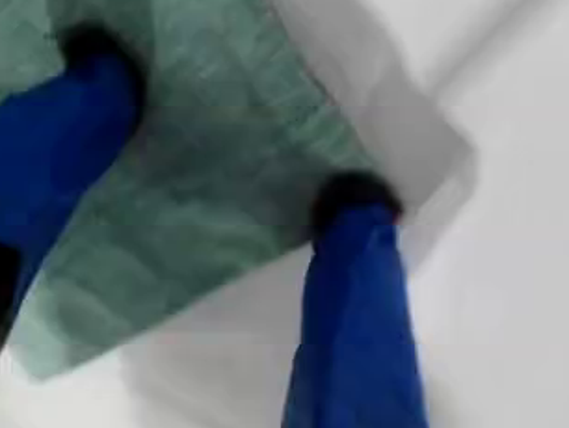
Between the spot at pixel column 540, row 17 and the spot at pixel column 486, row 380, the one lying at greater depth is the spot at pixel column 486, row 380.
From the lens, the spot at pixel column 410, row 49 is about 195 millimetres away.
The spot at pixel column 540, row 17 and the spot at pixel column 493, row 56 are 12 millimetres apart.
